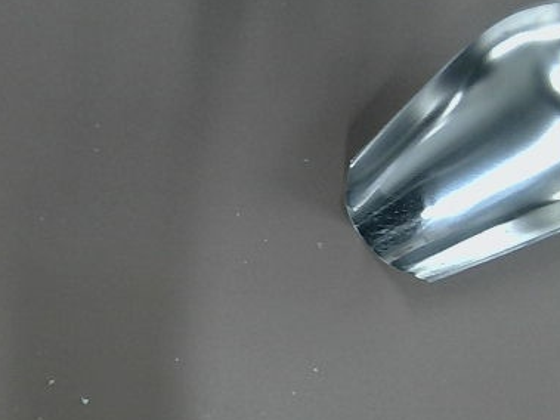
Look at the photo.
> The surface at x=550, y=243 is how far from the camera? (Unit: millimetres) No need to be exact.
351
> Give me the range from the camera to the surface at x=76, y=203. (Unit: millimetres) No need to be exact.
342
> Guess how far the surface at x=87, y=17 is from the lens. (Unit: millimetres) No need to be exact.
345
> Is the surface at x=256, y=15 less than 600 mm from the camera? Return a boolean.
true
